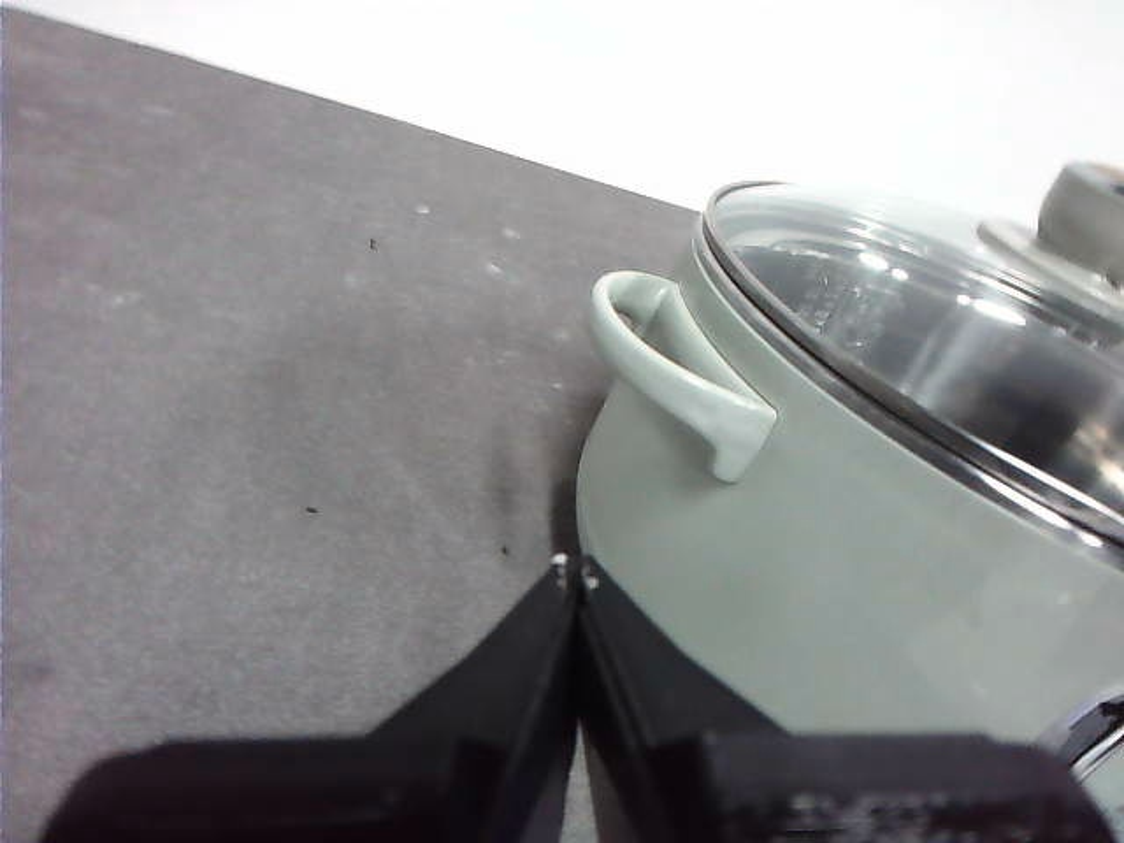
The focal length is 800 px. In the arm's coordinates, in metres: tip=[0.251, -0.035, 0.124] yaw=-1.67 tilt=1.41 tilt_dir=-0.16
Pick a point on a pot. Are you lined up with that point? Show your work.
Pot: at (852, 473)
Where the gripper would land if lowered straight down: below the image
Gap right in the image ≈ 0.073 m
Gap up in the image ≈ 0.066 m
Image right, in the arm's axes = (cos(yaw), sin(yaw)) = (cos(-1.67), sin(-1.67)) = (-0.099, -0.995)
Image up, in the arm's axes = (-sin(yaw), cos(yaw)) = (0.995, -0.099)
Move = gap right × image right + gap up × image up = 0.073 × (-0.099, -0.995) + 0.066 × (0.995, -0.099) = (0.058, -0.079) m
New position = tip + move = (0.251, -0.035) + (0.058, -0.079) = (0.309, -0.114) m
Distance to move = √(0.058² + (-0.079)²) = 0.098 m
Lined up (within 0.02 m)? 0.098 ≥ 0.02, so no
